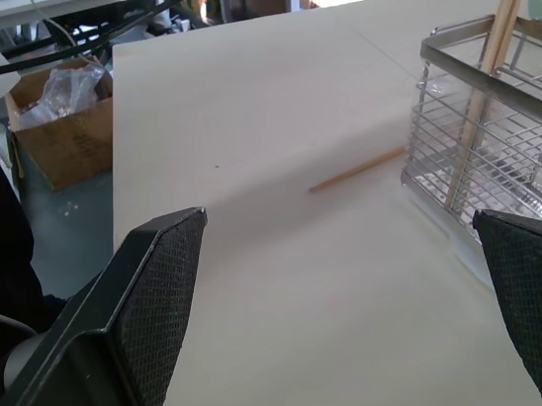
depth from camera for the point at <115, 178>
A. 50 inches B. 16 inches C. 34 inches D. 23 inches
B
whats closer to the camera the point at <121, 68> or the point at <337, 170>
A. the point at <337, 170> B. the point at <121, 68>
A
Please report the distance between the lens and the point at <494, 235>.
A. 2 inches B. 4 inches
B
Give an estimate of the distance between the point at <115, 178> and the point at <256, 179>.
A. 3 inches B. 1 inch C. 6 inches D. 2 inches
C
